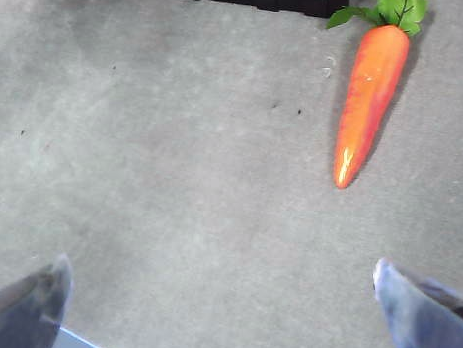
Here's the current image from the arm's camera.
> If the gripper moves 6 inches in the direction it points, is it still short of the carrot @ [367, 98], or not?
Yes.
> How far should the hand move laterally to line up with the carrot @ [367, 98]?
4.4 inches to the right.
